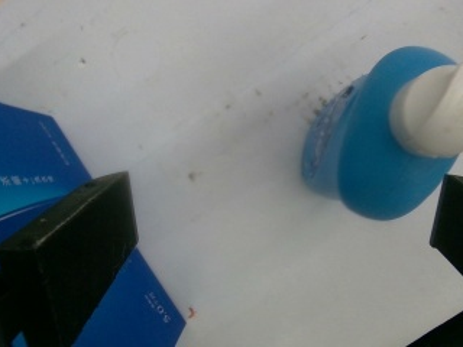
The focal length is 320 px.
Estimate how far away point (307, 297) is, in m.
0.307
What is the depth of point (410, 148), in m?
0.123
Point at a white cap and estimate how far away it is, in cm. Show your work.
Position in the image: (442, 103)
Edge pixels: (430, 155), (451, 65)
Size in the image = sqrt((451 - 430)**2 + (155 - 65)**2) = 92 px
Physical size ~ 3.2 cm
Depth = focal length * physical size / size in the image = 320 * 3.2 / 92 = 11.1 cm
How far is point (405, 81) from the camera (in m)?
0.133
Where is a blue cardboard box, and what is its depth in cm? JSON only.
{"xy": [16, 169], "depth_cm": 21.8}
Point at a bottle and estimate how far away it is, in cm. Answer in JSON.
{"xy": [392, 129], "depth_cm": 12.8}
